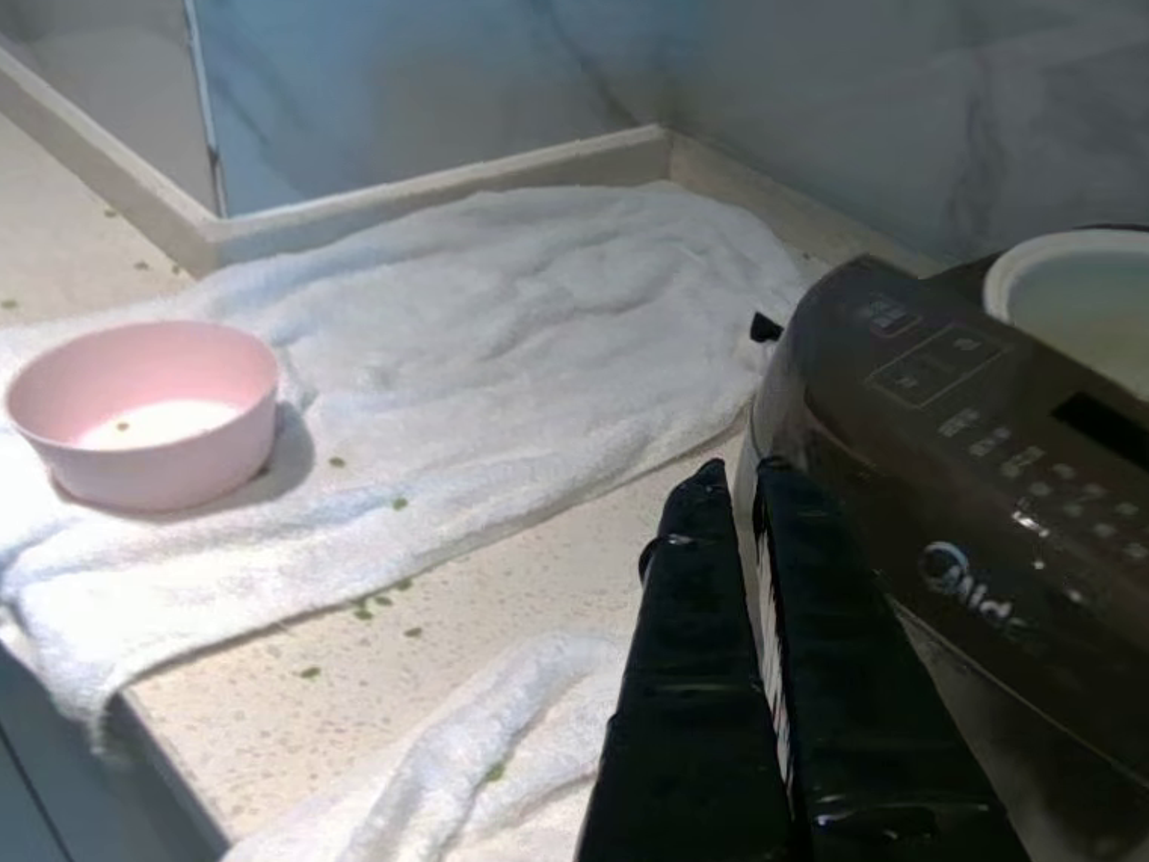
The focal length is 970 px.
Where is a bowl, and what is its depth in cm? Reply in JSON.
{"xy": [136, 402], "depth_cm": 50.6}
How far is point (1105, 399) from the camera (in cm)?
27.4
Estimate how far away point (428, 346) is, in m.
0.59
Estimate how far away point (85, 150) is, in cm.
66.5
